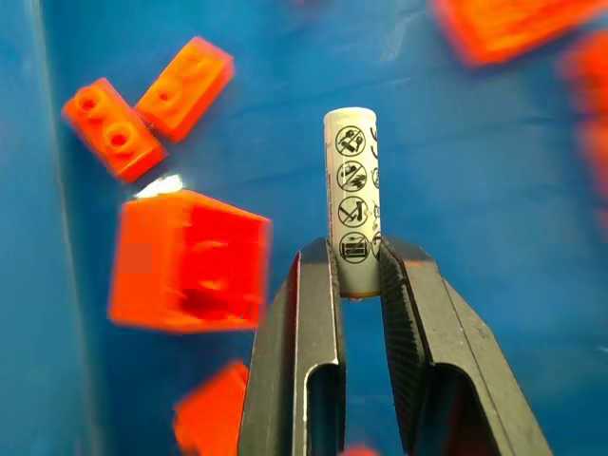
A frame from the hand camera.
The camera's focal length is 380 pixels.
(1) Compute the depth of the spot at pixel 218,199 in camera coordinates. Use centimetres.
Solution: approximately 13.4 centimetres
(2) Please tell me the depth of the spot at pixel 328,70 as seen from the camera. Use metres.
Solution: approximately 0.148 metres
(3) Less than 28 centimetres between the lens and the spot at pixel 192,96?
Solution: yes
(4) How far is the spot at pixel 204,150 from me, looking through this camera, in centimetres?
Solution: approximately 13.7 centimetres
